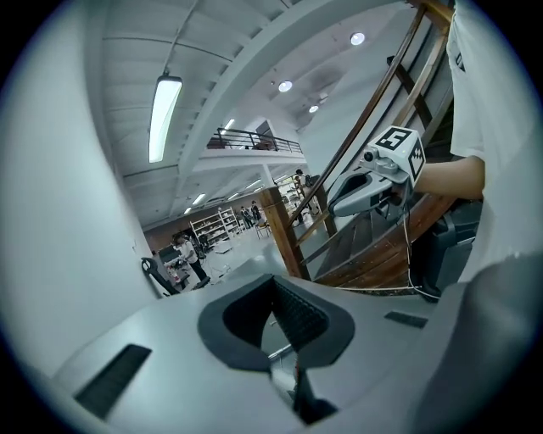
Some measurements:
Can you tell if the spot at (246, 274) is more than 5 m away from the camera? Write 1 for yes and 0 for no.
0

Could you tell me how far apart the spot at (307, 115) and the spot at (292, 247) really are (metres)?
7.18 m

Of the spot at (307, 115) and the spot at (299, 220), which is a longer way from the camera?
The spot at (307, 115)

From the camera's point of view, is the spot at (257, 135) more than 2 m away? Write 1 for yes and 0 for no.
1

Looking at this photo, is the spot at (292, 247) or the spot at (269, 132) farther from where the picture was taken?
The spot at (269, 132)

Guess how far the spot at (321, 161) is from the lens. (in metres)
2.09 m

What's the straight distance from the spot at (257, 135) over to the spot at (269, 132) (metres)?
1.22 m

